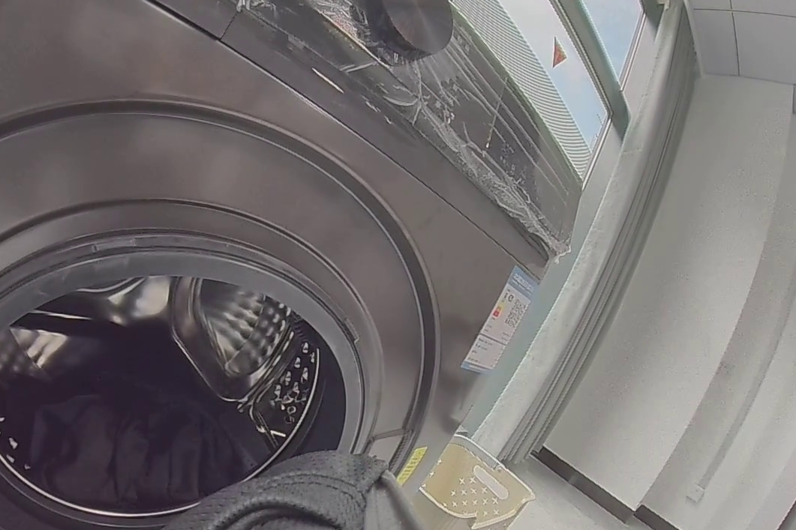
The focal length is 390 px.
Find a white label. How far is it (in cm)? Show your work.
Pixel: (519, 293)
Edge pixels: (476, 371), (527, 275)
Span in pixels = sqrt((527 - 476)^2 + (371 - 275)^2) = 109 px
Real span: about 11.0 cm
Depth = focal length * real span / span in pixels = 390 * 11.0 / 109 = 39.4 cm
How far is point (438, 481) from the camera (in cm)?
90.9
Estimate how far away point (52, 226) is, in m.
0.17
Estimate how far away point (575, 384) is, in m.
1.97
